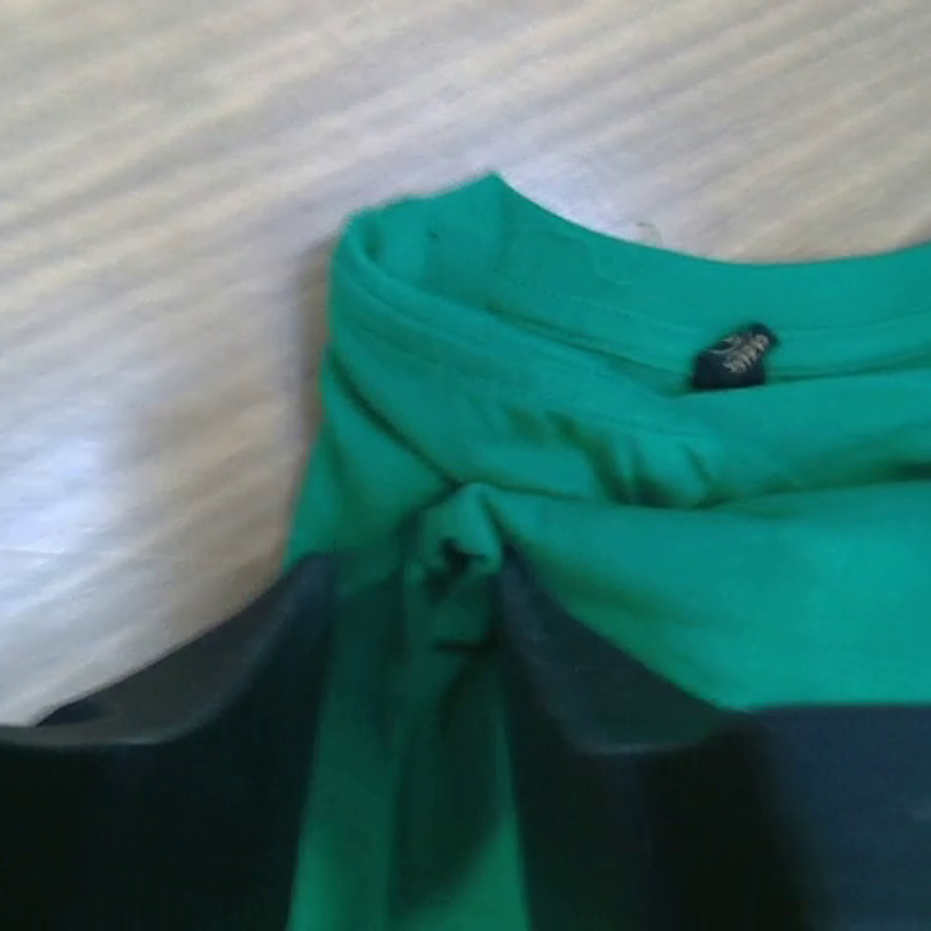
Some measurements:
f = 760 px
Q: Test item: indicate whether the green cloth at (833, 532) is located left or right of the gripper.
A: Right
Q: Estimate the camera's range to the green cloth. I need it in centimeters. Round it. Spell it out.
A: Fourteen centimetres
